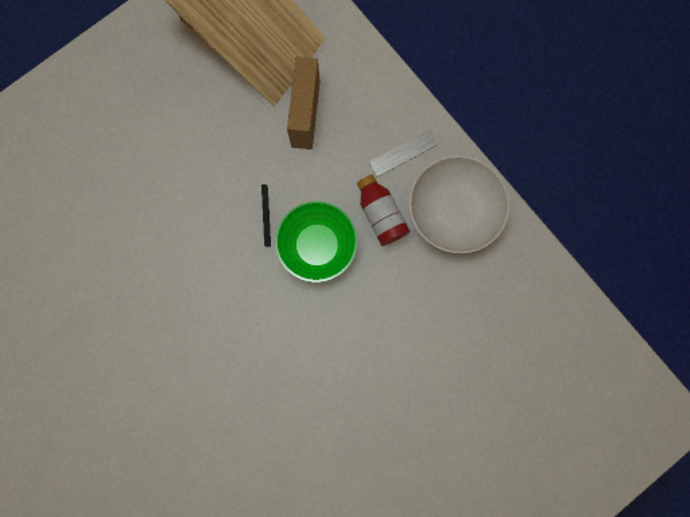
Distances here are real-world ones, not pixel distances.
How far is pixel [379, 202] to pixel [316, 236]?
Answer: Approx. 0.12 metres
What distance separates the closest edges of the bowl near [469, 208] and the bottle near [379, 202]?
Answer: Approx. 0.01 metres
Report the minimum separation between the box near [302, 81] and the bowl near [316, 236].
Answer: Approx. 0.10 metres
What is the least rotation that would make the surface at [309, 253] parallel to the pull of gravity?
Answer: Approx. 89 deg
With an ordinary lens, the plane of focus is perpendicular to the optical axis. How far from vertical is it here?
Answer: Approx. 81 deg
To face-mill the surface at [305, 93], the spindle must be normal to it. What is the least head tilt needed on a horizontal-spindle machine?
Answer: Approx. 89 deg
